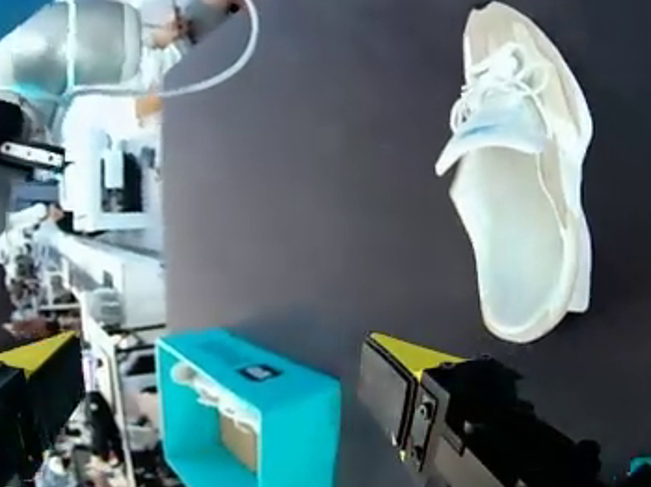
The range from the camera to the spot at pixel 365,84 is 475 millimetres.
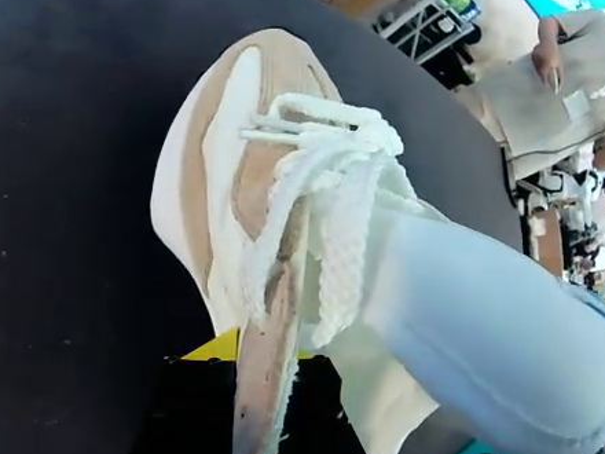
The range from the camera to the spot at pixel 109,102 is 149 millimetres.
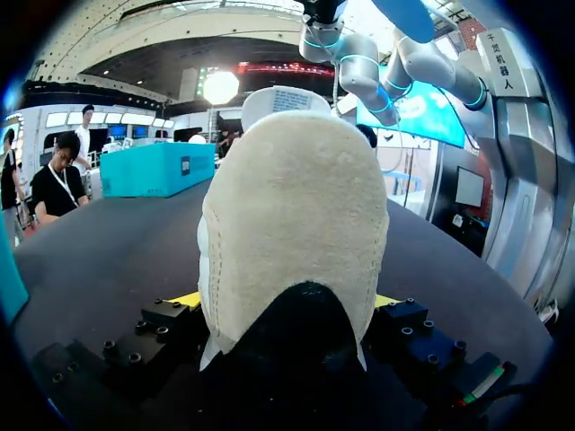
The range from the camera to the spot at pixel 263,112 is 135 millimetres.
